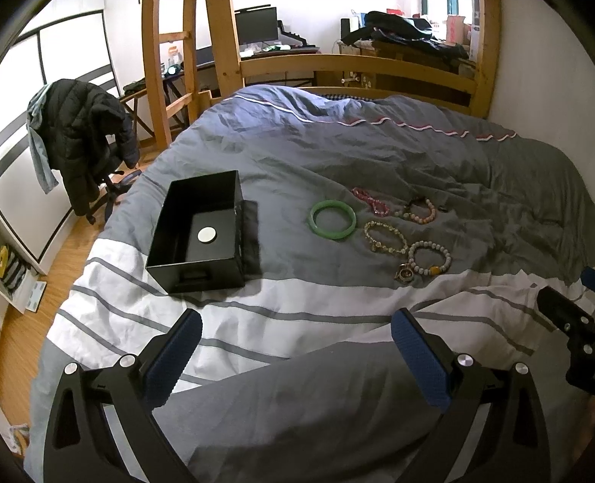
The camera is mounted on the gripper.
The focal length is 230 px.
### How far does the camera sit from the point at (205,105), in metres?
The camera is 0.807 metres from the point at (205,105).

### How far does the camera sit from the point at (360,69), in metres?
The camera is 0.692 metres from the point at (360,69).

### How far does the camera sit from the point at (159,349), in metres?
The camera is 0.070 metres from the point at (159,349).

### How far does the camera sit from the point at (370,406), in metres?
The camera is 0.137 metres from the point at (370,406).

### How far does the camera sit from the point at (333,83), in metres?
The camera is 1.532 metres from the point at (333,83).

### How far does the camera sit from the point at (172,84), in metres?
The camera is 1.340 metres from the point at (172,84).

